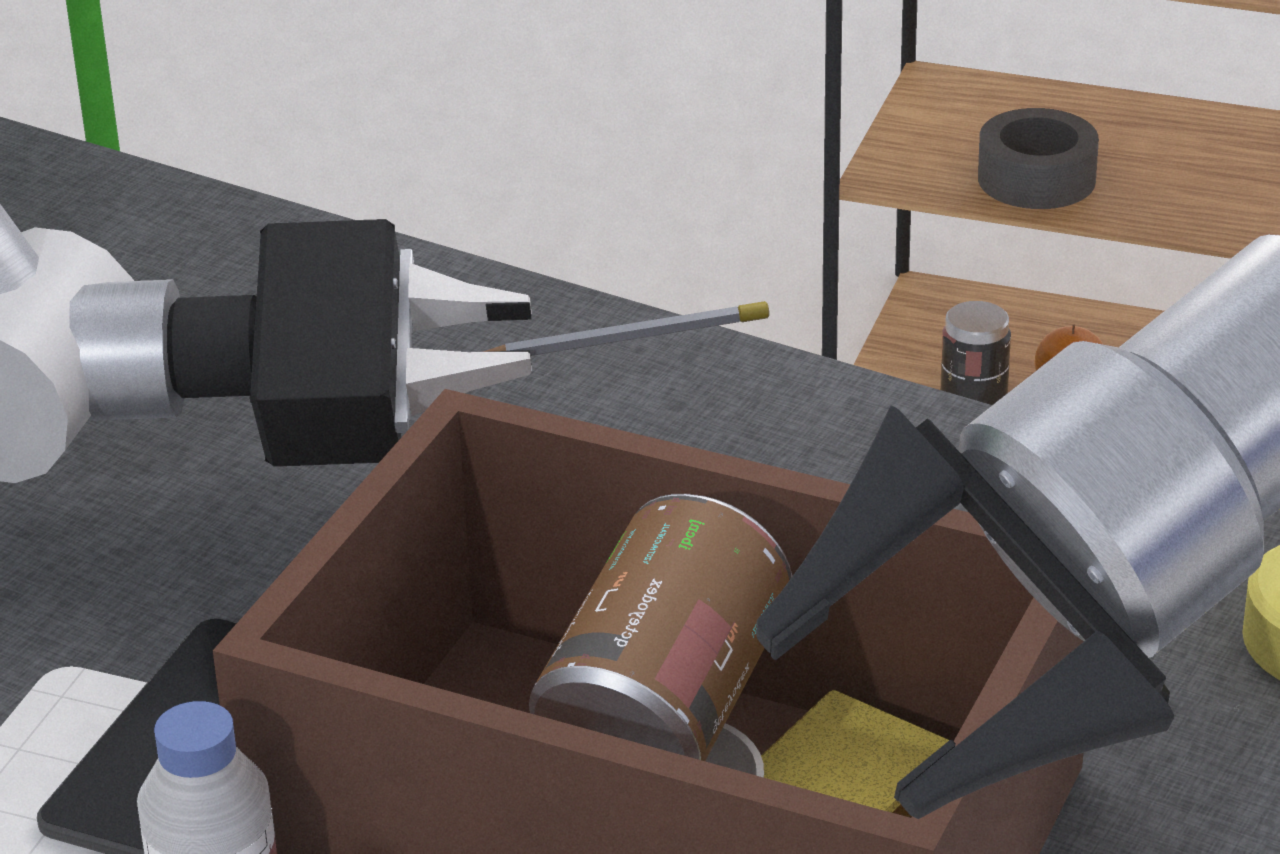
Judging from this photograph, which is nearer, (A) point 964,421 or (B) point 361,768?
(B) point 361,768

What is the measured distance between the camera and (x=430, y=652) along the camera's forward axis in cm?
137.7

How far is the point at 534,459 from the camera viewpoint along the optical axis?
1.344 meters

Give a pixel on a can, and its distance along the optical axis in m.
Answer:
[667,628], 1.216 m

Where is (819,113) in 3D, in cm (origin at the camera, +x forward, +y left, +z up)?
(367.8, -21.4, 37.4)

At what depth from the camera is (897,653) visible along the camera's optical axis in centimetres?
131.6

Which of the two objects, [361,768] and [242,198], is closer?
[361,768]

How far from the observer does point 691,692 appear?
1.207m

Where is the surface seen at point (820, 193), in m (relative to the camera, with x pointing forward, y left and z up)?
(3.522, -0.206, 0.267)

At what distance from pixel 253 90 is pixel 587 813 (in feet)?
8.805

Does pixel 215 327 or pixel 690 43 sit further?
pixel 690 43

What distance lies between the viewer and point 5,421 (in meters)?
1.401

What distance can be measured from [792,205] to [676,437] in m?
1.982

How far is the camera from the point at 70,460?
5.046ft

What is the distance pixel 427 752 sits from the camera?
46.94 inches

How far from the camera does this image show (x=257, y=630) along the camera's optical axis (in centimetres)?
122.3

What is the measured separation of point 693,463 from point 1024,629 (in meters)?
0.174

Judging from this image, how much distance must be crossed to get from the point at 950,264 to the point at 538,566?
206.2 cm
